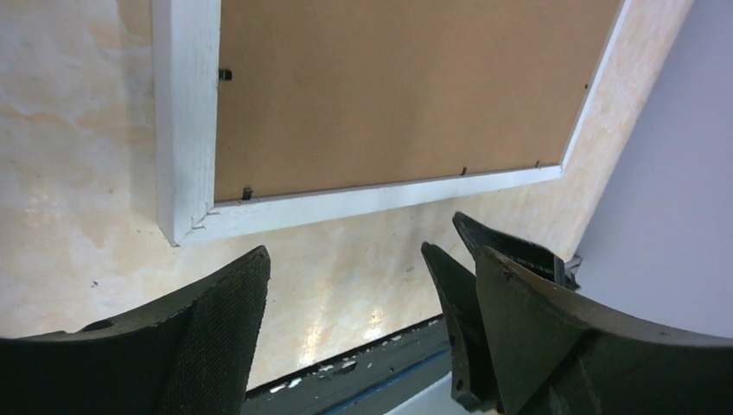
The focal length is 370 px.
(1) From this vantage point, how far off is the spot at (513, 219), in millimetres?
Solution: approximately 476 millimetres
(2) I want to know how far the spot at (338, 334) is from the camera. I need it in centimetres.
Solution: approximately 32.4 centimetres
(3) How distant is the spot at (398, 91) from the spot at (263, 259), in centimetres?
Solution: approximately 13.9 centimetres
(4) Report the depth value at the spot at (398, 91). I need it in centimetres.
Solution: approximately 22.6 centimetres
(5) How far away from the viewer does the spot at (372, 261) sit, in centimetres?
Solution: approximately 31.3 centimetres
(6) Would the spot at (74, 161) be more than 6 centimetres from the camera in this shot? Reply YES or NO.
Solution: YES
